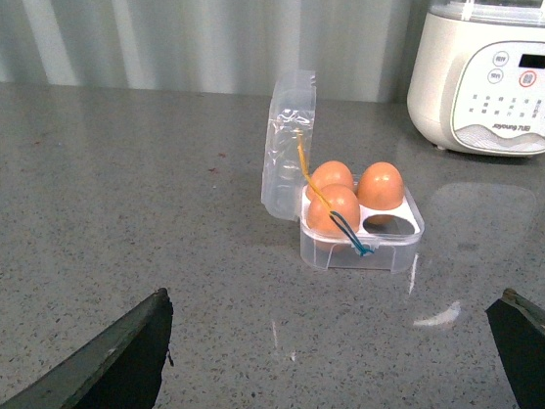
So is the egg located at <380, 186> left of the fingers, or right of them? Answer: right
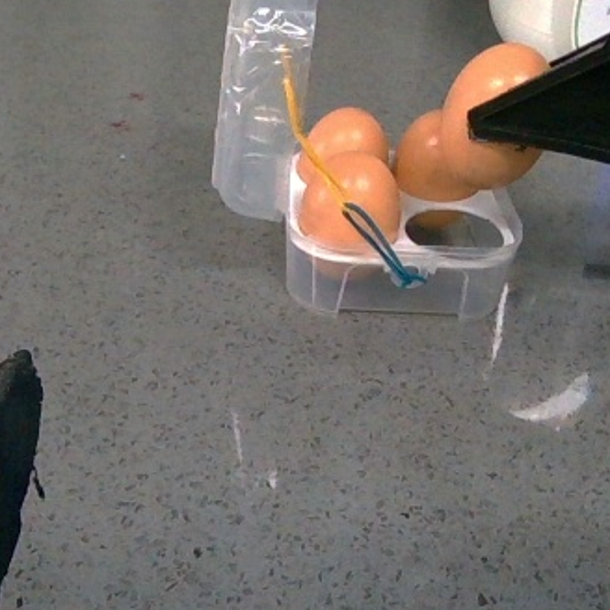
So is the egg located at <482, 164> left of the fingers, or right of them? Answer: right
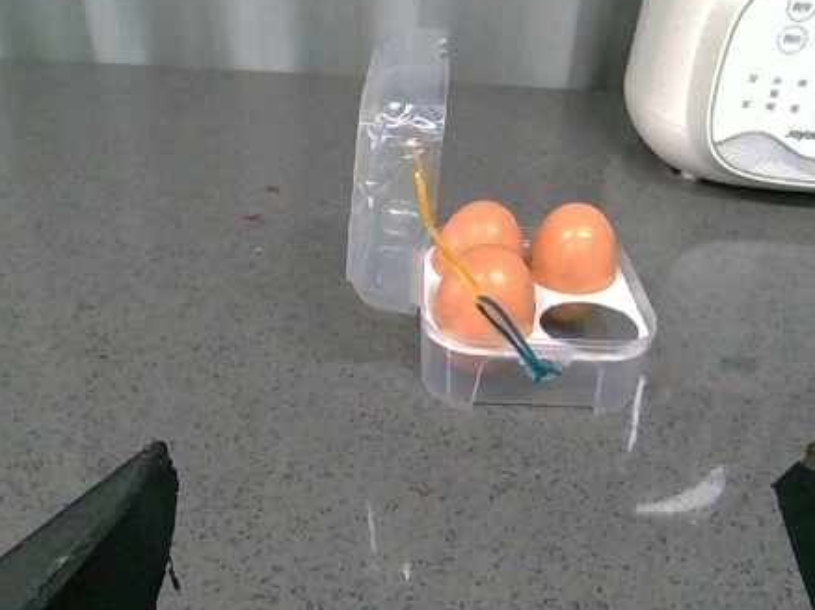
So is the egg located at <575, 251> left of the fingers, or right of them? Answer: right
